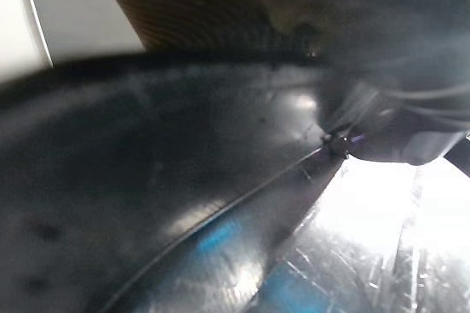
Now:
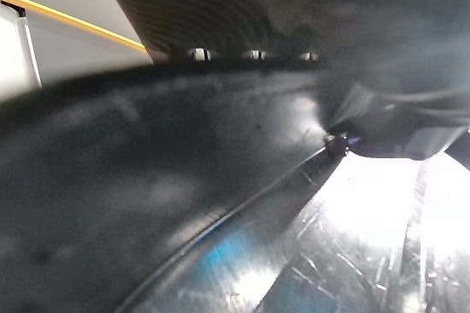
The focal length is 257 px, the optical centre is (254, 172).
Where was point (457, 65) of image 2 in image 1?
on the gripper
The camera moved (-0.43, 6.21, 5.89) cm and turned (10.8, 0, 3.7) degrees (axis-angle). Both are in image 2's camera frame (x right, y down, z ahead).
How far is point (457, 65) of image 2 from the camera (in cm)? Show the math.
Same point in image 1: it moves with the camera, so can't triangulate
Depth ~ 5.0 cm
